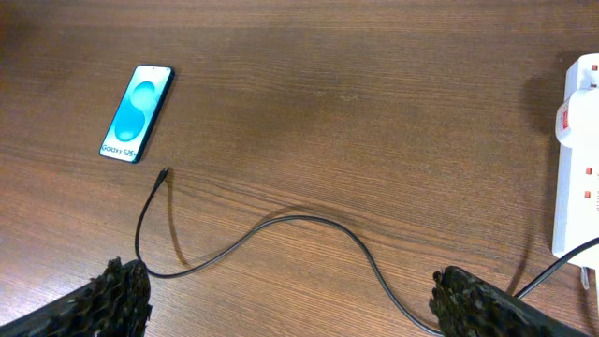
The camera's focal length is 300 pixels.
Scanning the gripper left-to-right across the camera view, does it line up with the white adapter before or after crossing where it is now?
After
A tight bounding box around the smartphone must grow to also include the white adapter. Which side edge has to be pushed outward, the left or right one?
Right
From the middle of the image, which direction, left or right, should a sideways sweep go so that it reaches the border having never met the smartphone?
Right
